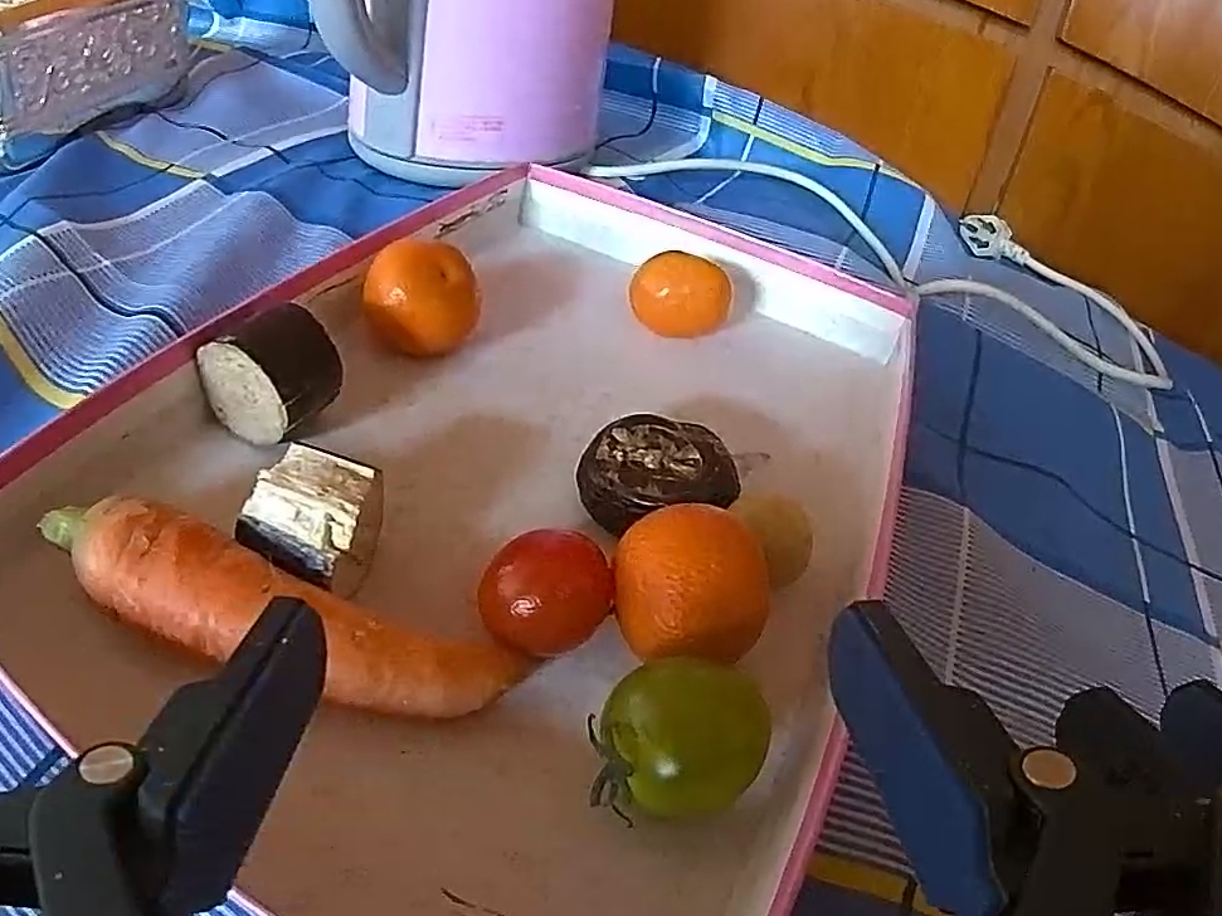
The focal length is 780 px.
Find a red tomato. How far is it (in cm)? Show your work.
Pixel: (545, 589)
Endpoints: (496, 641), (596, 541)
Apparent size = √((596 - 496)² + (641 - 541)²) = 141 px
Actual size ≈ 3.1 cm
Depth = focal length · actual size / apparent size = 780 · 3.1 / 141 = 17.1 cm
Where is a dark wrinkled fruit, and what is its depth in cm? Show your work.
Pixel: (658, 469)
Endpoints: (576, 488), (726, 449)
Apparent size = √((726 - 576)² + (488 - 449)²) = 155 px
Actual size ≈ 4.2 cm
Depth = focal length · actual size / apparent size = 780 · 4.2 / 155 = 21.1 cm
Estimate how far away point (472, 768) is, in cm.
14.5
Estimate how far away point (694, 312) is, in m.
0.287
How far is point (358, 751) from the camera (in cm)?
14.2
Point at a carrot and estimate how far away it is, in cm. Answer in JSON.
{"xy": [180, 576], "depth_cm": 13.7}
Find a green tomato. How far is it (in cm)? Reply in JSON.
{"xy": [690, 734], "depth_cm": 13.2}
